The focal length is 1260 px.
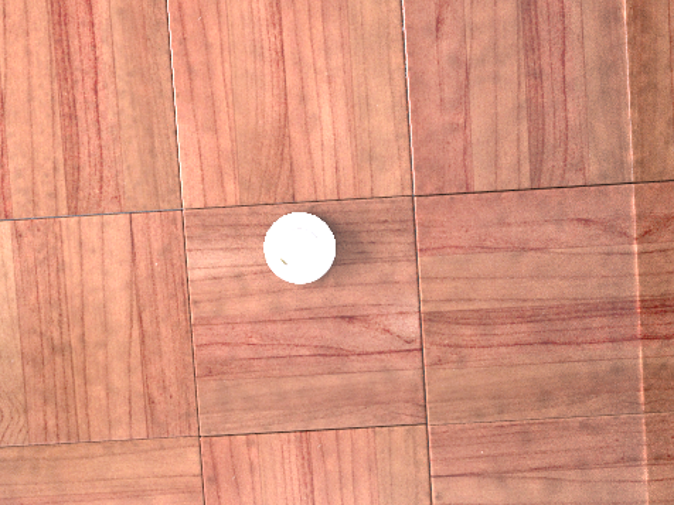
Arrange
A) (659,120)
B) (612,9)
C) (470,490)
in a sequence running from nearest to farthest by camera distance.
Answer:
(659,120)
(612,9)
(470,490)

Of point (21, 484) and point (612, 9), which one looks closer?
point (612, 9)

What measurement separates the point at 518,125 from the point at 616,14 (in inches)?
7.7

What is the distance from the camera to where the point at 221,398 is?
5.76ft

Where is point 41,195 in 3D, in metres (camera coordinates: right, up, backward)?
(-0.40, 0.08, -1.73)

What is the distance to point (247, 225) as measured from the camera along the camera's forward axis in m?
1.72

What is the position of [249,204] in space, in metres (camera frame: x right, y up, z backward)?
(-0.12, 0.07, -1.71)

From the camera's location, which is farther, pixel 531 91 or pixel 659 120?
pixel 531 91

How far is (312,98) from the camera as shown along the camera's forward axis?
1687 millimetres

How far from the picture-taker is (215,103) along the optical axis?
169 centimetres

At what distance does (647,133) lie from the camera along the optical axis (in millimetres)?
1557

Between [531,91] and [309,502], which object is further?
[309,502]

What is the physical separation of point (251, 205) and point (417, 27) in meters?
0.33

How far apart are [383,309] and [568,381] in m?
0.27

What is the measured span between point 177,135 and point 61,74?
0.58 feet

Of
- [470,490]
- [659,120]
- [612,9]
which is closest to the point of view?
[659,120]

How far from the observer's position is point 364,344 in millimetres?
1736

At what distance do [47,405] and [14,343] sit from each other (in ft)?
0.32

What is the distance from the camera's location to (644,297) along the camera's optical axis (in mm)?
1656

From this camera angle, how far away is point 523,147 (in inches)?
66.1

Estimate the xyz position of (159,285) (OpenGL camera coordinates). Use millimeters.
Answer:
(-244, -44, -1740)

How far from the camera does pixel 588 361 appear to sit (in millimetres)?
1720

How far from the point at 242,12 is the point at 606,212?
560 millimetres
